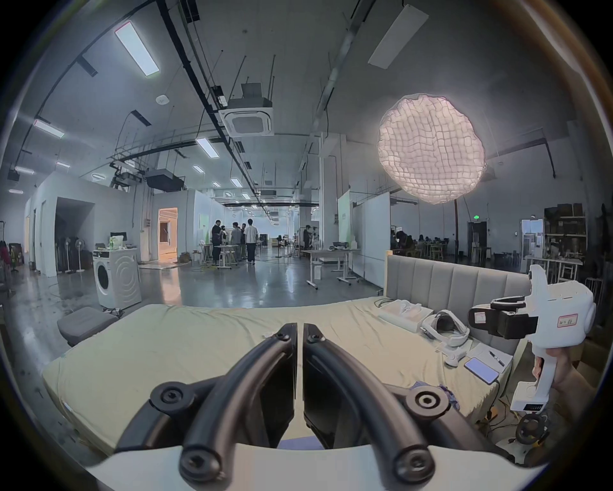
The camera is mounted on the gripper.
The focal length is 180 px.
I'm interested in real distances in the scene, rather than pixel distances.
Query: I'd like to know the distance between the spot at pixel (317, 254) and the spot at pixel (381, 243). Tell me briefly.
Result: Approximately 1.25 meters.
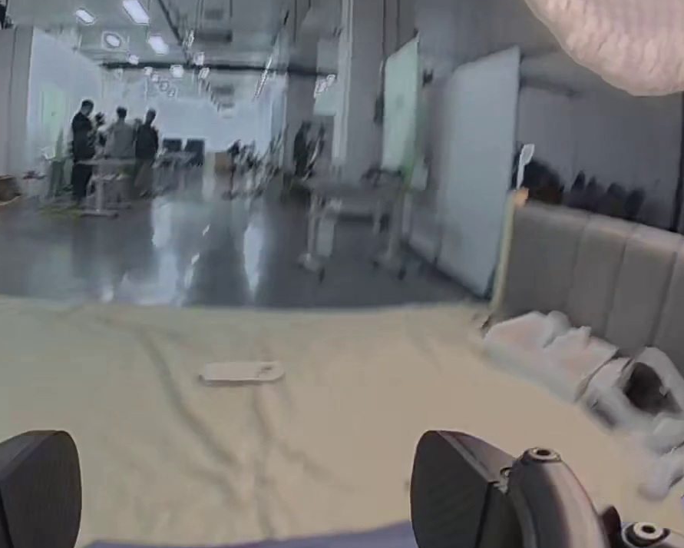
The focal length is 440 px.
Query: I'd like to know the distance between the spot at pixel (104, 274) and the spot at pixel (457, 376). Tell me briefly.
Result: Approximately 2.81 meters.
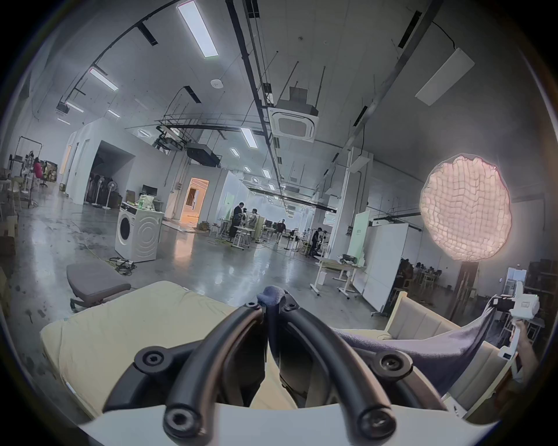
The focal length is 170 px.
Query: I'd like to know the distance between the spot at pixel (322, 305) and the spot at pixel (298, 327). Tell me briefly.
Result: Approximately 2.98 meters.
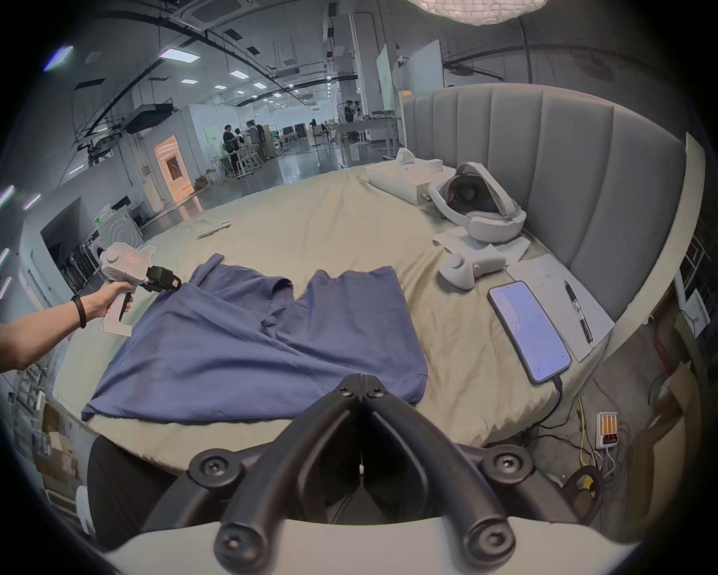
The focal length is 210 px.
Query: I'd like to know the distance between the spot at pixel (524, 249) and the spot at pixel (455, 278). Tell me briefly.
Result: Approximately 0.20 meters.
